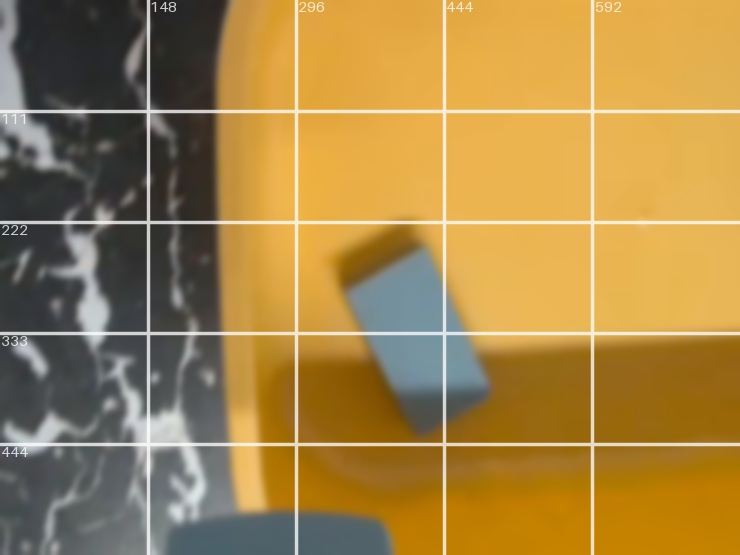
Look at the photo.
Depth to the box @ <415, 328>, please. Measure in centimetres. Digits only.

20.4

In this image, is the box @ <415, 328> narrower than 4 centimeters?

Yep

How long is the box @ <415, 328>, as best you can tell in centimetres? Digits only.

4.4

